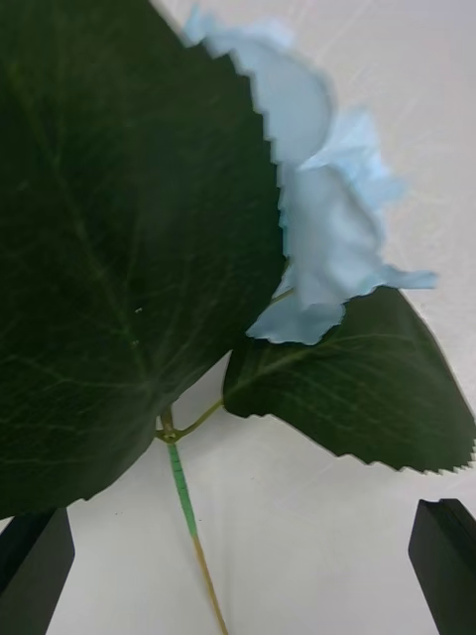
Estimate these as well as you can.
| depth to point (154, 55) (inches) | 3.2 |
| distance camera to point (348, 473) (inches) | 7.1 |
| farther of point (341, 27) and point (78, 43) | point (341, 27) |
| depth diff point (333, 574) - point (303, 1) (inches) | 1.6 |
